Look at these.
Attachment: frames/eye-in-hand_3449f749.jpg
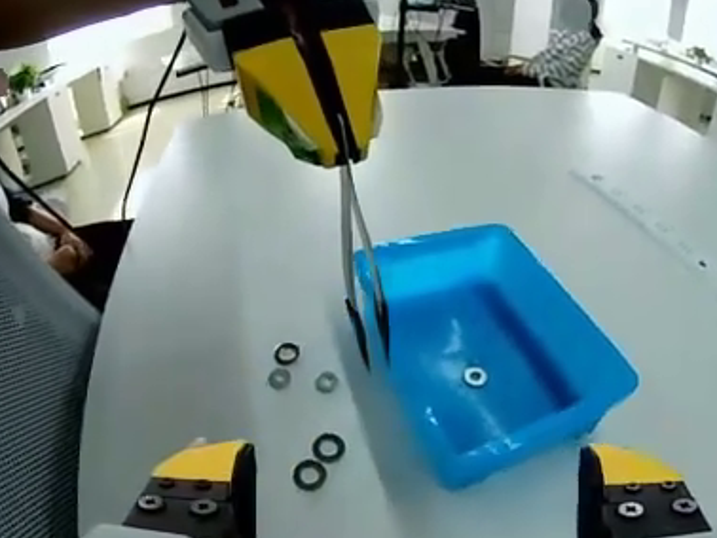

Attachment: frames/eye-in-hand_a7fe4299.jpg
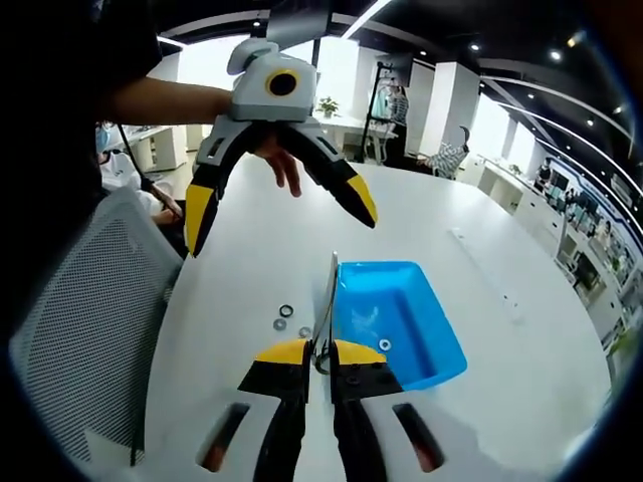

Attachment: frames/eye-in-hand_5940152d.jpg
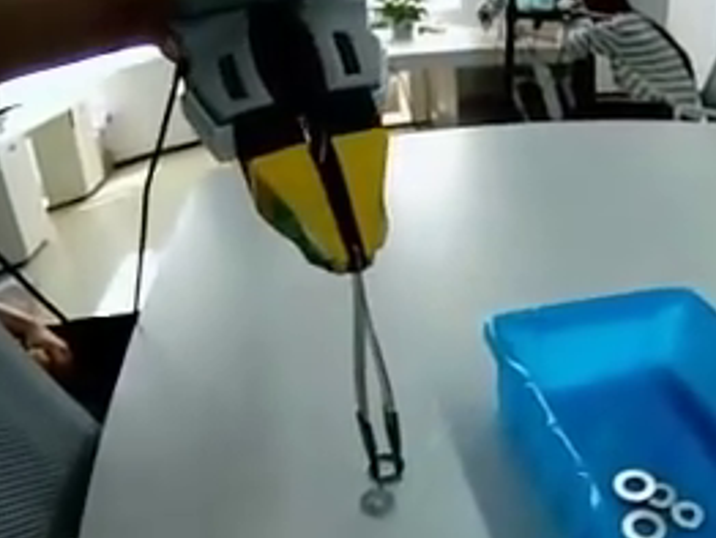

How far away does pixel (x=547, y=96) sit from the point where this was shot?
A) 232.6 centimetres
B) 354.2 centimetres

A

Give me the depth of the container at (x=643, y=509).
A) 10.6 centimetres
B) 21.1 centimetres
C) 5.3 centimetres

B

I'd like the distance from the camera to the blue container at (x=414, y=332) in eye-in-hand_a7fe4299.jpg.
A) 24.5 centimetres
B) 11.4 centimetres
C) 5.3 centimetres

A

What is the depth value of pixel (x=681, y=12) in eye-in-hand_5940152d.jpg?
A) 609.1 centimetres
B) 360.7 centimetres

B

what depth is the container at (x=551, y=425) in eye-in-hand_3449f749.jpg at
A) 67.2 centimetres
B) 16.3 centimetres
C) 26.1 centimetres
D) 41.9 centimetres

B

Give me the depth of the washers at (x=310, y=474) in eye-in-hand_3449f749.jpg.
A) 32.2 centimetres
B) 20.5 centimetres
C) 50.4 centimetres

B

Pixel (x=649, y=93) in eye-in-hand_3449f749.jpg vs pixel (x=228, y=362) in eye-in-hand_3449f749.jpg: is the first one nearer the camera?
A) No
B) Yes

A

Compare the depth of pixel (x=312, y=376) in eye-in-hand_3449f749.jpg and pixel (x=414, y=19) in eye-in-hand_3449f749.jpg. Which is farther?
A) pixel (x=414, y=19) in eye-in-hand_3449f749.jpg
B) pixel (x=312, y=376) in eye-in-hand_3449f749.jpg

A

